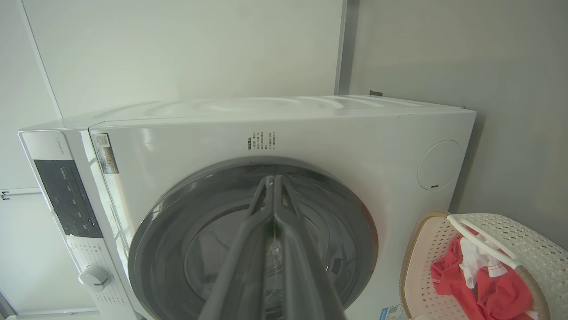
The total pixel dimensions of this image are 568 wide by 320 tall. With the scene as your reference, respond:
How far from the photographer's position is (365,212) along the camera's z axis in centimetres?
41.7

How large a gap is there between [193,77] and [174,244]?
703 millimetres

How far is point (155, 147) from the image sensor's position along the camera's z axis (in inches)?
13.43

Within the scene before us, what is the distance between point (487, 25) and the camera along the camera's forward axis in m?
0.39

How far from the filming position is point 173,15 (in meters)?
0.76

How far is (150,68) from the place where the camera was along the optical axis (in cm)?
81.4

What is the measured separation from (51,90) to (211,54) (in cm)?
62.2

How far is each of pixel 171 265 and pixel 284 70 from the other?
31.41 inches

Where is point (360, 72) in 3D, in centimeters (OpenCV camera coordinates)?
(30.9, -42.3, 88.4)

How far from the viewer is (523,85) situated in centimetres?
34.2

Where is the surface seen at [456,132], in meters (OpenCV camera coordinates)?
(0.330, -0.084, 0.413)

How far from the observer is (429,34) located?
1.739 feet

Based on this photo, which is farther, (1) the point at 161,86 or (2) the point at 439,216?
(1) the point at 161,86

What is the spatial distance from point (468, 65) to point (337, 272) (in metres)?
0.51

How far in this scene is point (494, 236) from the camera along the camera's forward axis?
0.31 meters

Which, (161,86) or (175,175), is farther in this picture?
(161,86)

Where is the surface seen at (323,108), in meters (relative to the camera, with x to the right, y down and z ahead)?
(0.080, -0.138, 0.447)

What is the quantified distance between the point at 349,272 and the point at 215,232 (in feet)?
0.94

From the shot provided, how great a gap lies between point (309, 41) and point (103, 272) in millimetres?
966

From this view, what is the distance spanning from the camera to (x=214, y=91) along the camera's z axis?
884mm

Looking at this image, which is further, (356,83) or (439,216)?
(356,83)
